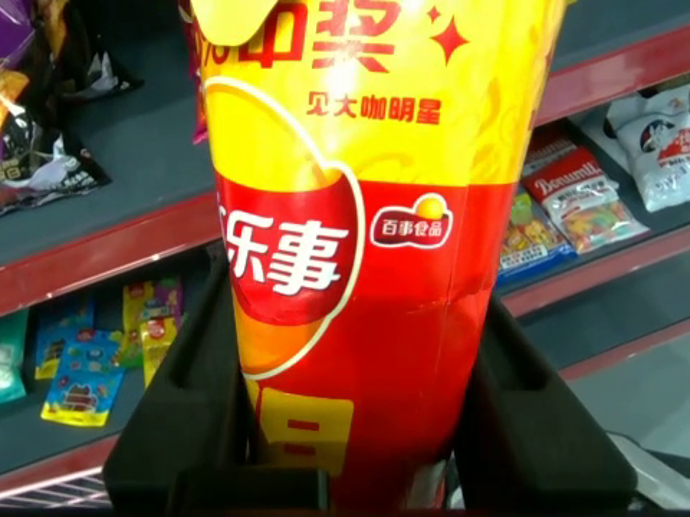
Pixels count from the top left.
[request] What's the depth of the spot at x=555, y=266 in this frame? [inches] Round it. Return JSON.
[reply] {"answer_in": 30}
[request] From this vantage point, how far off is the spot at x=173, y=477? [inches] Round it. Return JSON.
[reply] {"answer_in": 2}
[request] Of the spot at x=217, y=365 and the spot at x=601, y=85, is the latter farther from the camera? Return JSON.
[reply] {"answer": true}
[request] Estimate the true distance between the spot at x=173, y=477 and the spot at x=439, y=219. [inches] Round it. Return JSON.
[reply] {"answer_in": 2}
